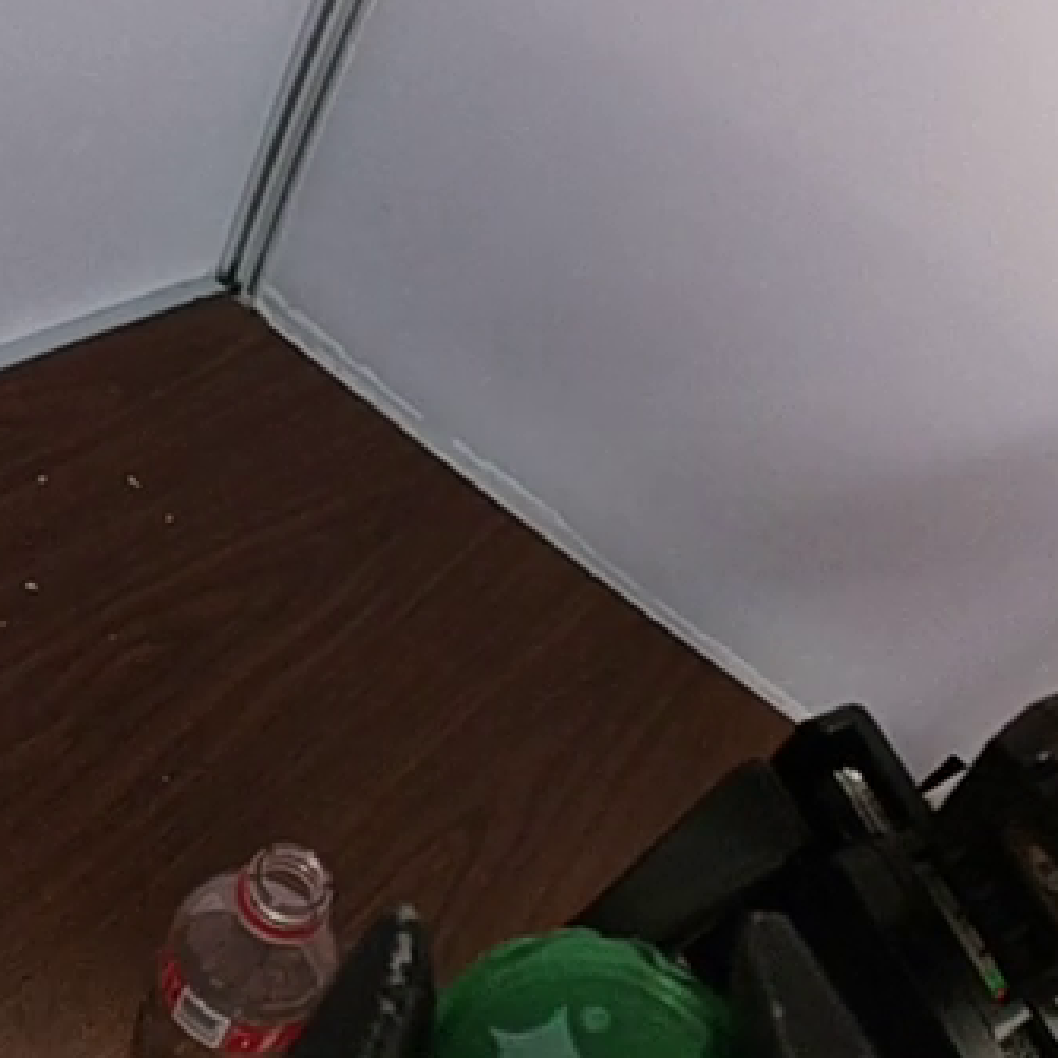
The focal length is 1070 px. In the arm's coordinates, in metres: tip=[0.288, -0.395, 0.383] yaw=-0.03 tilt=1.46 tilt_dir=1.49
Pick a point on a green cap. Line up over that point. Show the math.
Green cap: pixel (574, 1037)
Spot straight below the gripper: (581, 965)
Error right in the image ≈ -0.004 m
Error up in the image ≈ -0.012 m
Image right, in the arm's axes = (cos(yaw), sin(yaw)) = (cos(-0.03), sin(-0.03)) = (1.000, -0.030)
Image up, in the arm's axes = (-sin(yaw), cos(yaw)) = (0.030, 1.000)
Move = error right × image right + error up × image up = -0.004 × (1.000, -0.030) + (-0.012) × (0.030, 1.000) = (-0.004, -0.012) m
Goal = tip + move = (0.288, -0.395) + (-0.004, -0.012) = (0.284, -0.407) m
Distance to move = √((-0.004)² + (-0.012)²) = 0.013 m
Lined up before moving (within 0.02 m)? 0.013 < 0.02, so yes
